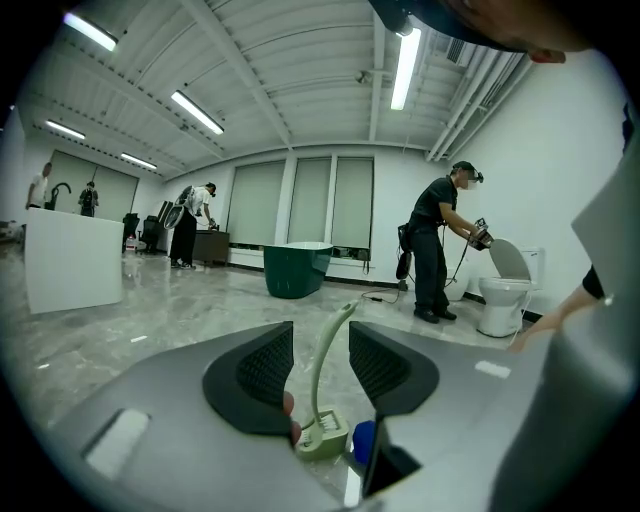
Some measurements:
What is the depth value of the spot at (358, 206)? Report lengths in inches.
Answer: 108.4 in
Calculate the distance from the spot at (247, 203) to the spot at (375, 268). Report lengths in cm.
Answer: 305.6 cm
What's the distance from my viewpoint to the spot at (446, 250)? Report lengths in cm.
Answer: 225.2 cm
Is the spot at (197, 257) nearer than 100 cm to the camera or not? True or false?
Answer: false
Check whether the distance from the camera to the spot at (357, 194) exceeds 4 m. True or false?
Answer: false
